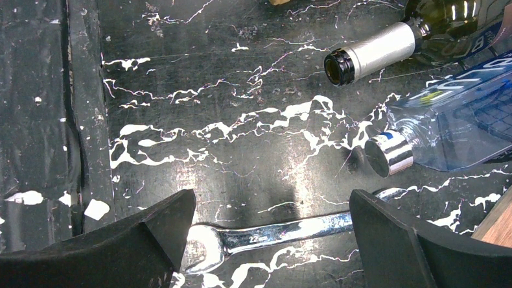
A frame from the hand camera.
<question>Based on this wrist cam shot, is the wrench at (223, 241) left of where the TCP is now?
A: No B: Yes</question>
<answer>B: Yes</answer>
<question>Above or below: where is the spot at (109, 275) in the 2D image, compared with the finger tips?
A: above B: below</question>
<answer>B: below</answer>
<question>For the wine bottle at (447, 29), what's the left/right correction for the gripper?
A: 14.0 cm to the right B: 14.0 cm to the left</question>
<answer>A: 14.0 cm to the right</answer>
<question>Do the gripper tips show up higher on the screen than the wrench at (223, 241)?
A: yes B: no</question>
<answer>A: yes</answer>
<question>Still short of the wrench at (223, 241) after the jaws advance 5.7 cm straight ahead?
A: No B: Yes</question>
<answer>A: No</answer>
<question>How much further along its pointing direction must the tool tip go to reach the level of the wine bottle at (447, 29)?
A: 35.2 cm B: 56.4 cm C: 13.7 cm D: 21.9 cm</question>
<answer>C: 13.7 cm</answer>
